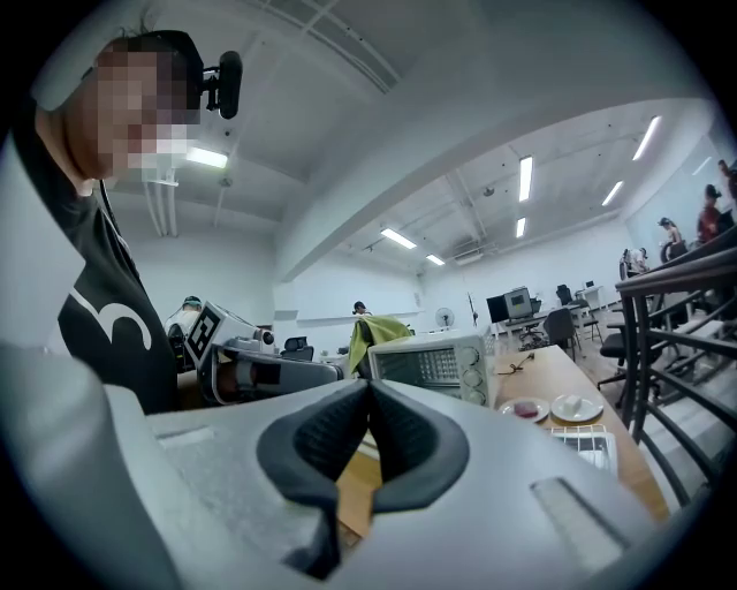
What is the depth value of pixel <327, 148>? 1905 mm
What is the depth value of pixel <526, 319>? 2252 mm
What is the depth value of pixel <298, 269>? 2544 mm
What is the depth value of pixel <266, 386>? 135 mm
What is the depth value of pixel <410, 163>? 1163 mm
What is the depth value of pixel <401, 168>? 1223 mm
